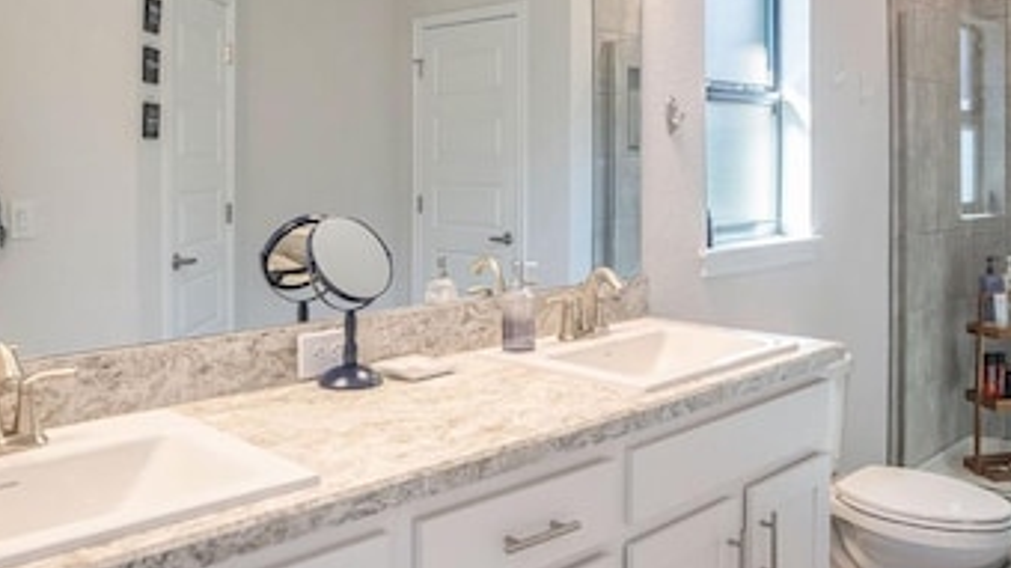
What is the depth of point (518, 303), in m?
1.980
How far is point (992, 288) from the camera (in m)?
3.763
